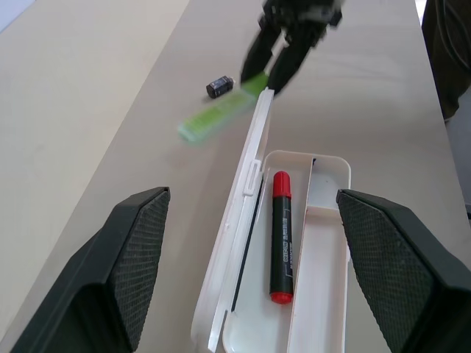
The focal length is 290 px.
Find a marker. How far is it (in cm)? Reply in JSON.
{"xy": [282, 246], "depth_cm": 24.8}
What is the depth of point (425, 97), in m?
0.348
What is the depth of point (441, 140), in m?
0.308
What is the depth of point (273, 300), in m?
0.232
